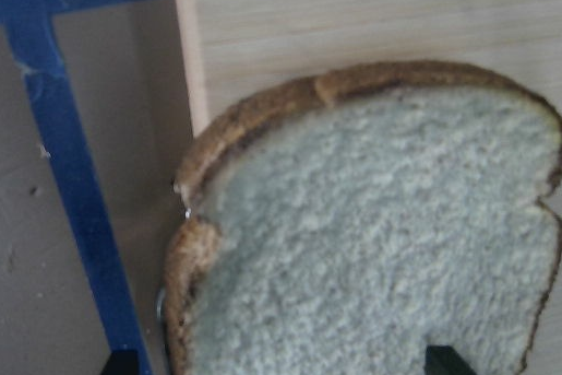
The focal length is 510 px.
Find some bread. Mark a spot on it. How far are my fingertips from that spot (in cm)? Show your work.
Where the fingertips would meet: pixel (278, 361), depth: about 16.0 cm
Bread: pixel (368, 224), depth: about 11.7 cm
Forward = object depth - fingertip depth = 11.7 - 16.0 = -4.3 cm
Right of the fingertips: about 1.8 cm
Down from the fingertips: about -4.7 cm
Distance = sqrt(forward^2 + right^2 + down^2) = sqrt((-4.3)^2 + 1.8^2 + (-4.7)^2) = 6.6 cm
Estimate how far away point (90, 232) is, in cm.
13.4
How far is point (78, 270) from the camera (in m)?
0.139
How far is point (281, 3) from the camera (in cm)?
10.4
